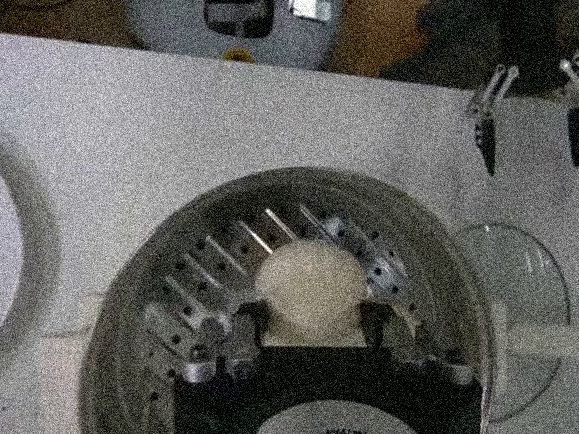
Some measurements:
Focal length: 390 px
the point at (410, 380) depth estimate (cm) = 14.3
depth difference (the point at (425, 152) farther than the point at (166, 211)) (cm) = 7.2
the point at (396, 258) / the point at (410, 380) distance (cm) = 21.7
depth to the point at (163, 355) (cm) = 31.4
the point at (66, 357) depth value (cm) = 25.4
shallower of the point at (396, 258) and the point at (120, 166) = point at (396, 258)
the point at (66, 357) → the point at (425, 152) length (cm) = 46.6
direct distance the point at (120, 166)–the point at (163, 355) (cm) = 23.1
